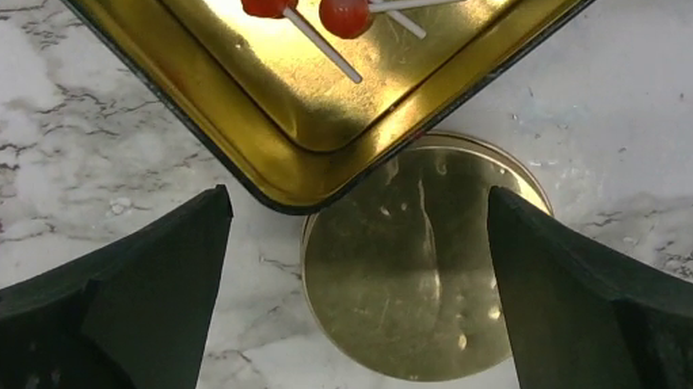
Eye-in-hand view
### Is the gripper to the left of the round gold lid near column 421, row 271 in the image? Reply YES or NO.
YES

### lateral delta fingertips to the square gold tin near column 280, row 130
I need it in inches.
Something like 0.9 in to the left.

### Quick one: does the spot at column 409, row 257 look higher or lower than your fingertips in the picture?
The spot at column 409, row 257 is lower in the picture.

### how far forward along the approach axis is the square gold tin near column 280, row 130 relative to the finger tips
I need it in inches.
That'd be 1.0 in.

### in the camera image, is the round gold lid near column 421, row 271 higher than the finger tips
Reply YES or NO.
NO.

